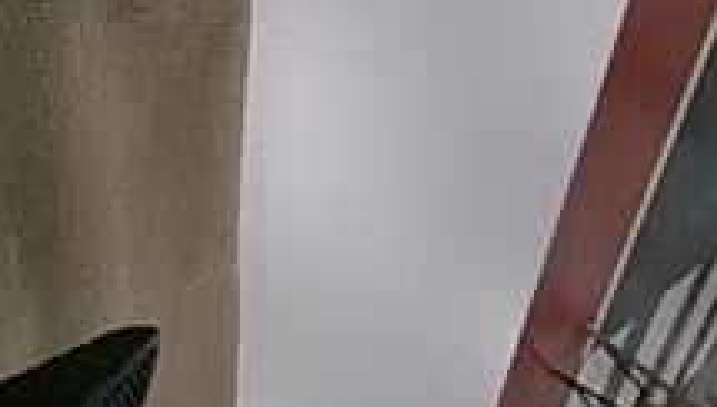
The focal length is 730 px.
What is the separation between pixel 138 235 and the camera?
32.2cm

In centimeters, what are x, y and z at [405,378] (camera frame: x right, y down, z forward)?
(4.0, 14.3, 60.2)

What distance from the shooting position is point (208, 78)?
0.969 feet

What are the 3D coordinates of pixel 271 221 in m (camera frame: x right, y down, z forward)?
(-0.045, 0.009, 0.393)

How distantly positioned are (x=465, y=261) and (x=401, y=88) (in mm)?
205

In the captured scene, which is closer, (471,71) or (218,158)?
(218,158)

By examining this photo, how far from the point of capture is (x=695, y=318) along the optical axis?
222.47 inches

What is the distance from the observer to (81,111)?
10.62 inches

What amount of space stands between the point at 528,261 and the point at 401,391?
161mm

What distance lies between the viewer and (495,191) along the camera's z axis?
0.54m

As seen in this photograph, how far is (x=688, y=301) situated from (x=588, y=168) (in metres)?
3.01

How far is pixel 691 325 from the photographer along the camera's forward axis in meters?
5.68

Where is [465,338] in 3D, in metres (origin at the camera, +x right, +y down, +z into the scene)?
(0.095, 0.119, 0.640)

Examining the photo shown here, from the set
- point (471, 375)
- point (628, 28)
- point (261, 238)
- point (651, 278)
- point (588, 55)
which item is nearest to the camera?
point (261, 238)

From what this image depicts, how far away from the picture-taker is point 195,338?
14.90 inches

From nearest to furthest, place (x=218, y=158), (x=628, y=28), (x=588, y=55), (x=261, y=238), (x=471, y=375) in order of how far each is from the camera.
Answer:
(x=218, y=158) → (x=261, y=238) → (x=588, y=55) → (x=471, y=375) → (x=628, y=28)

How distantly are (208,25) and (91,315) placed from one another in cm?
13.4

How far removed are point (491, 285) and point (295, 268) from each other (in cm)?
24.9

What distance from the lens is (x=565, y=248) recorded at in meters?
2.98

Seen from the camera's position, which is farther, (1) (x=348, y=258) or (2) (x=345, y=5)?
(1) (x=348, y=258)

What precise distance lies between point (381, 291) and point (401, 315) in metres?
0.04

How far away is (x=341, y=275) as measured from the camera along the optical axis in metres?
0.46

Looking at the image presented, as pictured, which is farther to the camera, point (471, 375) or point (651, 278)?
point (651, 278)
